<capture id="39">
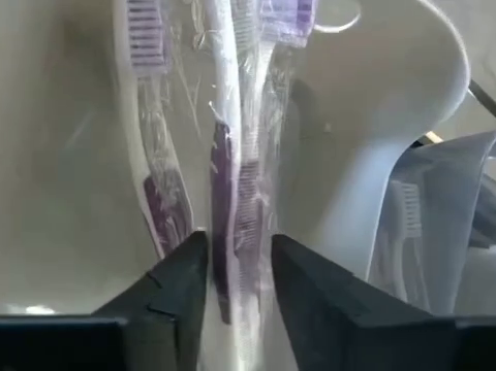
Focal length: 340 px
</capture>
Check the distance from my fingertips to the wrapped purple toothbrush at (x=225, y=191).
25 mm
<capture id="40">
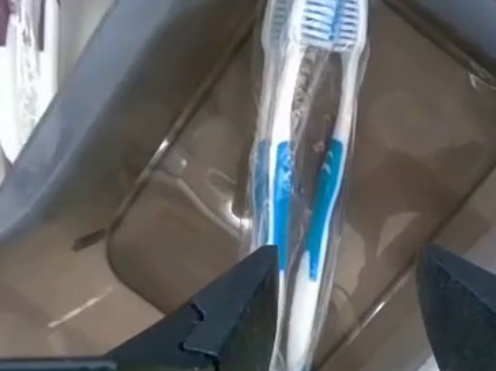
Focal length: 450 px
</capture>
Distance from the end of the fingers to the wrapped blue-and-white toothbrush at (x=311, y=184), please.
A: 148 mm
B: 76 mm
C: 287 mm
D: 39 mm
B
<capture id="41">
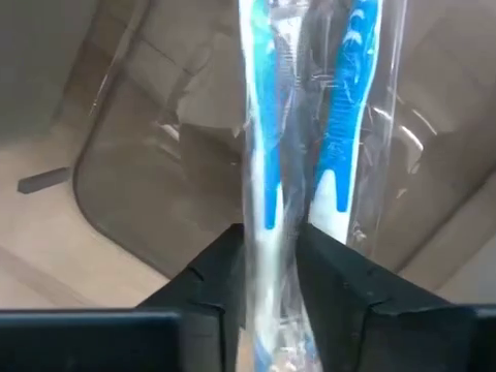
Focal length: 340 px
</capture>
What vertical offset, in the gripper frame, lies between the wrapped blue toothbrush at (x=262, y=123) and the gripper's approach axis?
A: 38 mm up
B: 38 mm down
A
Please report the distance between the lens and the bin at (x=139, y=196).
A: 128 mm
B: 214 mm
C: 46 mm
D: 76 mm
A
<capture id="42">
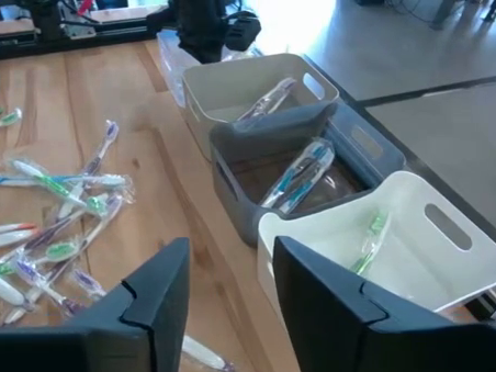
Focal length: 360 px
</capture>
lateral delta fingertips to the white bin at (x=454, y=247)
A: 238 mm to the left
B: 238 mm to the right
B
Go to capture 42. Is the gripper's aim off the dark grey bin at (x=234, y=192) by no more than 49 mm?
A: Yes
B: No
B
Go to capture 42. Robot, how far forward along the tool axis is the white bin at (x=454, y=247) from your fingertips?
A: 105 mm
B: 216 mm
B
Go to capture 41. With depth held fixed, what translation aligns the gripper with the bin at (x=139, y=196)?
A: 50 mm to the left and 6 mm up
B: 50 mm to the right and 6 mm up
A
